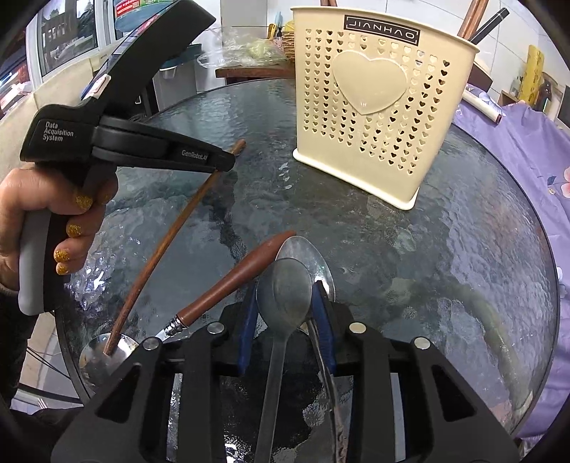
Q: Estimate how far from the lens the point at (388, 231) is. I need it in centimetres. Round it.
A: About 17 centimetres from the camera.
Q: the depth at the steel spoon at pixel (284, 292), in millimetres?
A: Looks like 117 millimetres.
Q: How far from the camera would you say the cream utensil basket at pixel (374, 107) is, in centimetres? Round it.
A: 13 centimetres from the camera.
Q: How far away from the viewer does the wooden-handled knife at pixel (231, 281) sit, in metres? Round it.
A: 0.13 metres.
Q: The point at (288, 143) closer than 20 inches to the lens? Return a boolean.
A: True
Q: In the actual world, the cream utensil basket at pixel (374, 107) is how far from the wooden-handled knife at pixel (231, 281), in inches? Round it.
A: Looks like 6 inches.
